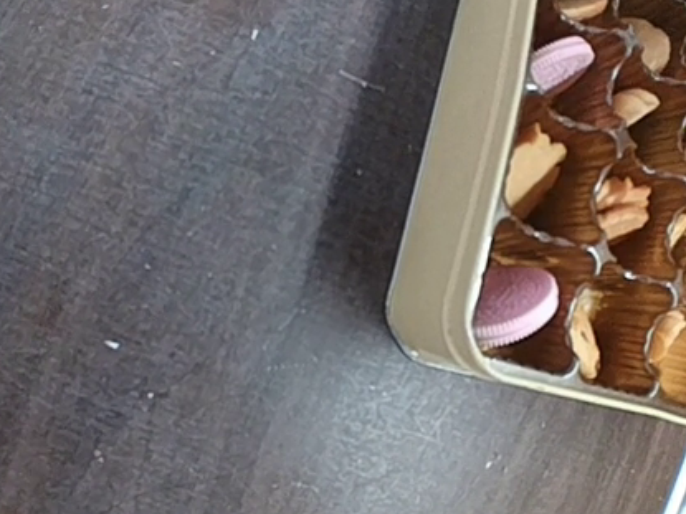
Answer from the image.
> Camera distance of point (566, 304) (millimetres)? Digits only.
176
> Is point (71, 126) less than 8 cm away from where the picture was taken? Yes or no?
No
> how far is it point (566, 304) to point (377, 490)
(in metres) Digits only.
0.099
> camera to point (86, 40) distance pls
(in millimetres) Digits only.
174
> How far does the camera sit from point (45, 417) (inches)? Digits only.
6.5
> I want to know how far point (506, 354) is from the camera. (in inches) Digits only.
7.0
